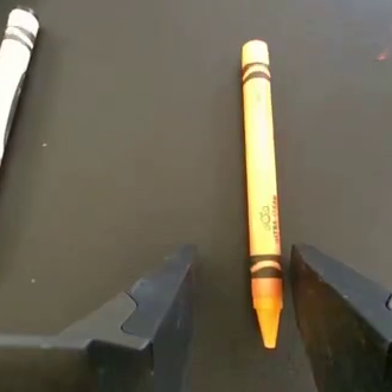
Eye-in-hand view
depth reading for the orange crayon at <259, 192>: 11 centimeters
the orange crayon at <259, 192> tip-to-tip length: 9 centimeters
